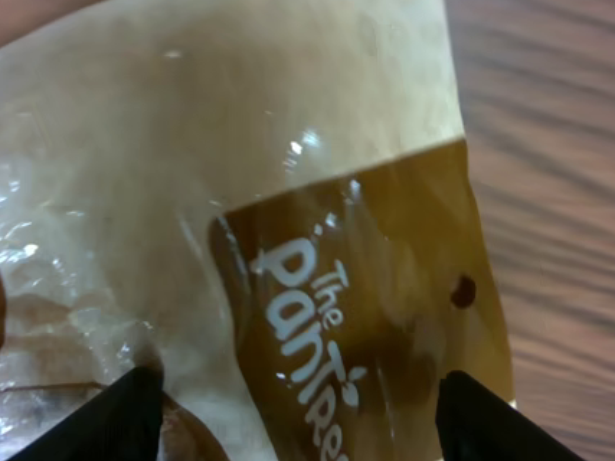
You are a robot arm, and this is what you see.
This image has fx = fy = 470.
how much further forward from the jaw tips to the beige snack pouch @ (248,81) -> 2.7 cm
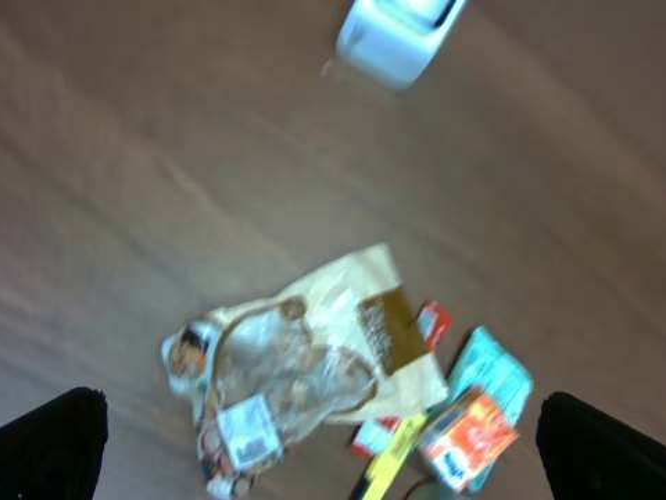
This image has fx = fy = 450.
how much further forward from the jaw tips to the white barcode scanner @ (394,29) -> 38.8 cm
